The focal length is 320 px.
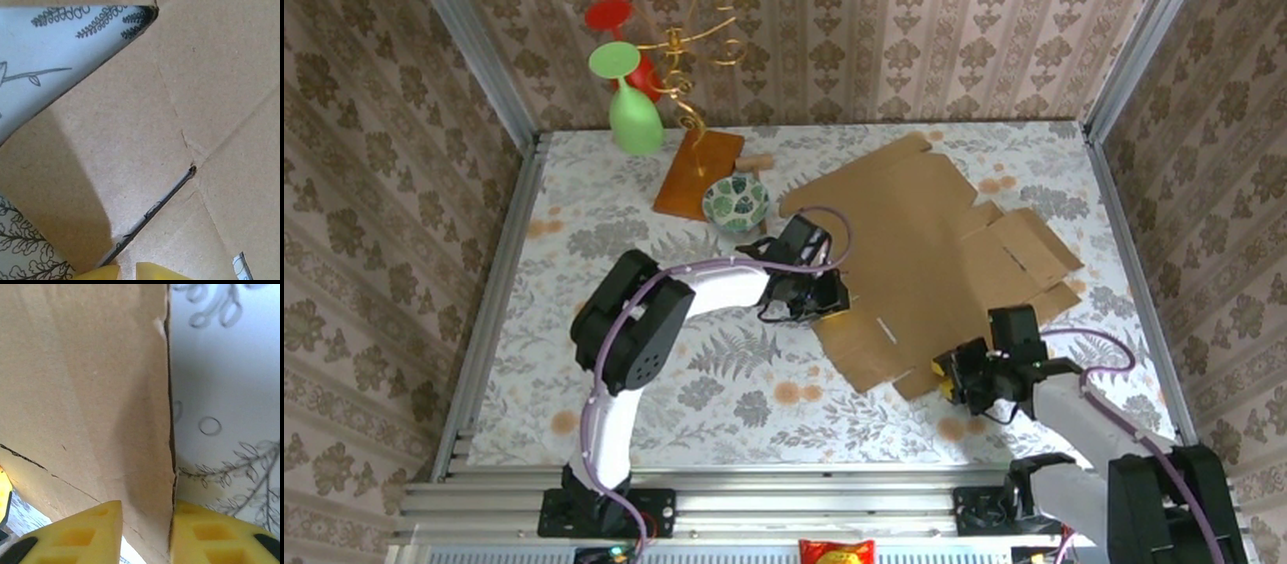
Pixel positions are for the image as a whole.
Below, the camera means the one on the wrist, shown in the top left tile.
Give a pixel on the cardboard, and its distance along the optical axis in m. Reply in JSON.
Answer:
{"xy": [250, 113], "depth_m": 0.119}

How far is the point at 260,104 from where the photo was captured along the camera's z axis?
122mm

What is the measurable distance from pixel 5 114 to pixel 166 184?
0.170 ft

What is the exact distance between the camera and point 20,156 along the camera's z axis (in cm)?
6.8

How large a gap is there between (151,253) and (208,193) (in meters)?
0.029

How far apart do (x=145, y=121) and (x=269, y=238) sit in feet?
0.318

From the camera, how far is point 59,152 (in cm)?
7.4

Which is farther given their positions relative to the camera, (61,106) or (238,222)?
(238,222)

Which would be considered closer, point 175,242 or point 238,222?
point 175,242

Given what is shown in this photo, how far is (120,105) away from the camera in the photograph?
0.082m

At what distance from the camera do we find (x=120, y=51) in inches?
3.15

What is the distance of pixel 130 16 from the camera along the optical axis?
80mm

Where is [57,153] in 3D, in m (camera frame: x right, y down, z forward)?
(-0.019, 0.003, 0.074)

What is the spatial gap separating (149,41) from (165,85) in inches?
0.51

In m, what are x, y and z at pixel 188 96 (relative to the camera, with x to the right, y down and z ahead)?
(0.014, -0.013, 0.097)

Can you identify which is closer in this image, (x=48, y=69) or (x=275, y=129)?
(x=48, y=69)

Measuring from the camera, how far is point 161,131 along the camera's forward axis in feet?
0.303

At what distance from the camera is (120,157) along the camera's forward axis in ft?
0.279
